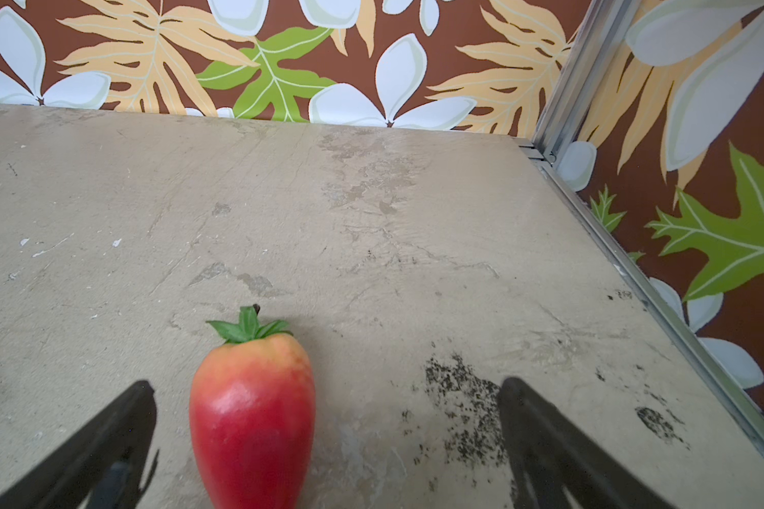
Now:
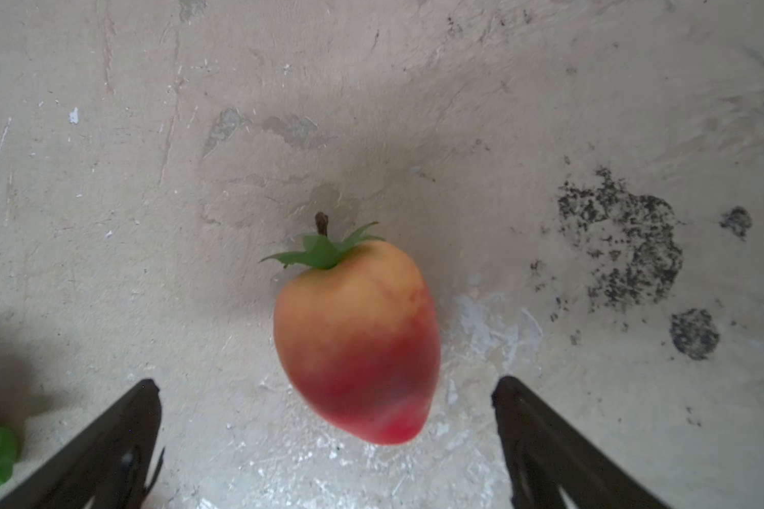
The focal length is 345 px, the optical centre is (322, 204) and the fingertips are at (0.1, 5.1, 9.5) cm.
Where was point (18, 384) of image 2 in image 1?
out of view
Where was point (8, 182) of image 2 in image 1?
[44, 267]
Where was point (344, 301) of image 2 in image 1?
[253, 360]
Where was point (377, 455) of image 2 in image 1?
out of view
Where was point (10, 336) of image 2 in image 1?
out of view
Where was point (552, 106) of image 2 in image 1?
[425, 310]
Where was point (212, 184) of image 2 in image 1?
[187, 302]
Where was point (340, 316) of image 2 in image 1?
[247, 371]
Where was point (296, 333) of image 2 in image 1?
[208, 381]
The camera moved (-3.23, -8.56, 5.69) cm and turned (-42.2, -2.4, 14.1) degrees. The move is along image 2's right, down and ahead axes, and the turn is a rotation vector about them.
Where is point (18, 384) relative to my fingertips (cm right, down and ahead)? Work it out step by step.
Same point in image 1: out of view, so can't triangulate
Depth by eye ≈ 17.0 cm
Right of the camera ≈ -15.1 cm
Down from the camera ≈ 8.3 cm
From the fingertips = (right, down, depth) - fingertips = (-15.1, 8.3, 17.0) - (0.1, 5.1, 9.5) = (-15.2, 3.2, 7.5) cm
If I closed now, would that point be between the fingertips? no
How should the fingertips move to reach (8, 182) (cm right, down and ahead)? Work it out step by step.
Same point in image 1: (44, 267)
Lens distortion: small
Corrected for the turn = (44, 267) rotated by (42.2, 2.4, -14.1) degrees = (40, 71)
Parallax in y = 71 - 182 = -111 px
Pixels from centre = 71 - 204 = -133 px
Depth = (focal length * move down - pixels from centre * move ahead) / parallax = (345 * (-8.56) - (-133) * 5.69) / (-111) = (-2953.2 - (-756.77)) / (-111) = -2196.43 / (-111) = 19.8 cm
Right of the camera = (x - centre x) * depth / focal length = (8 - 322) * 19.8 / 345 = -18.0 cm
Down from the camera = (y - centre y) * depth / focal length = (182 - 204) * 19.8 / 345 = -1.3 cm
From the fingertips = (right, down, depth) - fingertips = (-18.0, -1.3, 19.8) - (0.1, 5.1, 9.5) = (-18.1, -6.4, 10.3) cm
If I closed now, would that point be between the fingertips? no
